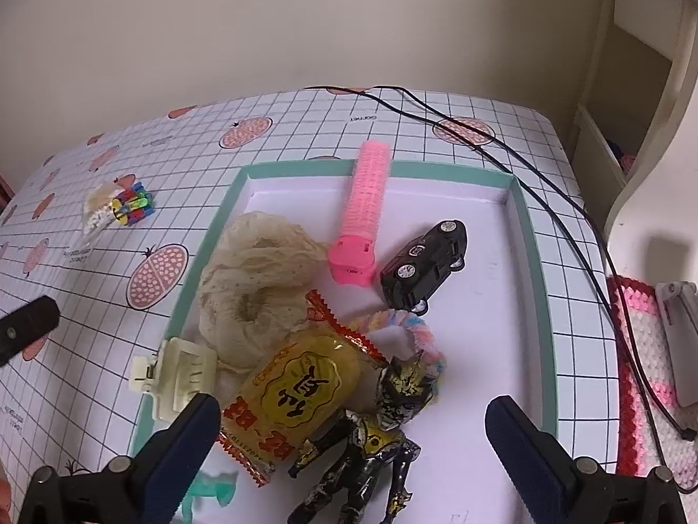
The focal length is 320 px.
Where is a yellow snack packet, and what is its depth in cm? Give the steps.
Position in the image: (305, 382)
Edges: (264, 364), (323, 422)
Size in pixels = sqrt((323 - 264)^2 + (422 - 364)^2) = 83 px
True size: about 4.0 cm
Depth = focal length * true size / size in pixels = 320 * 4.0 / 83 = 15.4 cm
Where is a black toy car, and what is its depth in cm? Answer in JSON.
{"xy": [409, 279], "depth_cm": 16.8}
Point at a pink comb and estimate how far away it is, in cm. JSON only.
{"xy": [351, 258], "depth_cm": 18.3}
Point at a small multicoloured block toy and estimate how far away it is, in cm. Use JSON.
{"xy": [131, 206], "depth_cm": 25.8}
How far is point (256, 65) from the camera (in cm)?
36.8
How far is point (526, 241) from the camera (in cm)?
18.9
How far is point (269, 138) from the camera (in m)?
0.316
